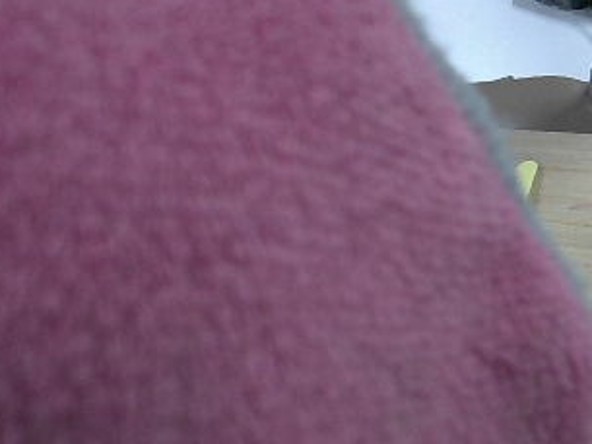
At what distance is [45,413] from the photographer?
2.97 inches

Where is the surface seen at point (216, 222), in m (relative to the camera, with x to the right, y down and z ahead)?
(-0.008, 0.000, 0.087)

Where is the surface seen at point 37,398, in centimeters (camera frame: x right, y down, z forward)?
(-2.2, 1.5, 7.5)

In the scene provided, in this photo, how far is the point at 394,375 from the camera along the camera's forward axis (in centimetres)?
9.7

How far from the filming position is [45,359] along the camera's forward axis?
76 mm

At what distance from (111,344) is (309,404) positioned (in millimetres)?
21

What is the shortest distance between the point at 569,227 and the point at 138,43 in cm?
42.6

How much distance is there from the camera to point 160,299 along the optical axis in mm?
82

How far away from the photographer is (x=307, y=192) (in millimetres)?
94

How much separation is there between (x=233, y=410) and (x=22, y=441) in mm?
19

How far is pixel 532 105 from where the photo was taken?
0.60 meters

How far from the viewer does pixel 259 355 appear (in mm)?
86

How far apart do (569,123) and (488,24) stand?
1.262 ft

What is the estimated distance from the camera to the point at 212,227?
3.41 inches

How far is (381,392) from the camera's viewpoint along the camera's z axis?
9.5 centimetres

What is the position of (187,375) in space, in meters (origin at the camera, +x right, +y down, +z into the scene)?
(-0.010, 0.014, 0.081)
